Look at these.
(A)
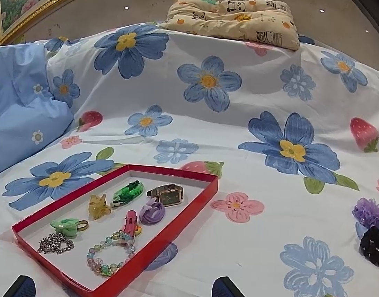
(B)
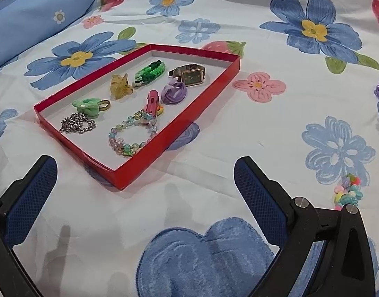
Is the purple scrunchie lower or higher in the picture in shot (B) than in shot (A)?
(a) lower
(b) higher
(b) higher
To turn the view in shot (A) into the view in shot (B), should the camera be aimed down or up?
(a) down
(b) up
(a) down
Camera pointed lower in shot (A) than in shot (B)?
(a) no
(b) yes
(a) no
